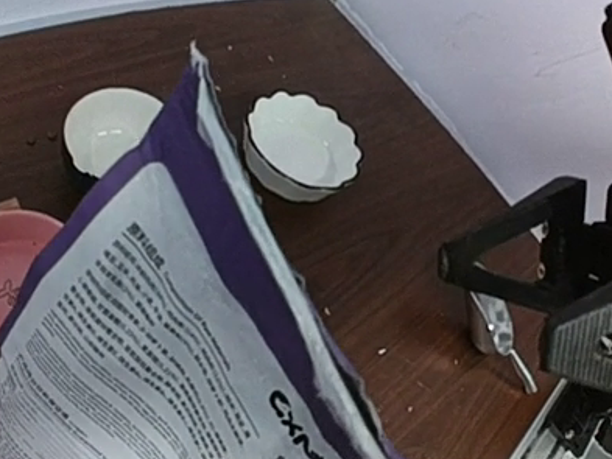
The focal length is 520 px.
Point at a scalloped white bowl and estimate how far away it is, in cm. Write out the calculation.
Pixel: (302, 140)
Endpoints: (247, 119), (352, 179)
Span in the image = sqrt((352 - 247)^2 + (179 - 119)^2) = 121 px
Physical span ≈ 13.2 cm
Depth = focal length * physical span / span in the image = 520 * 13.2 / 121 = 56.7 cm
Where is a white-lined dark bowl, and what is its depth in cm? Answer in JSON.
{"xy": [112, 129], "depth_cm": 44.7}
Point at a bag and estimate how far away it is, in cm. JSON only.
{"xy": [153, 350], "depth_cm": 18.5}
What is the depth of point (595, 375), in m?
0.134
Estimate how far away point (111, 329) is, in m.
0.189
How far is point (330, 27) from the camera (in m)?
0.797
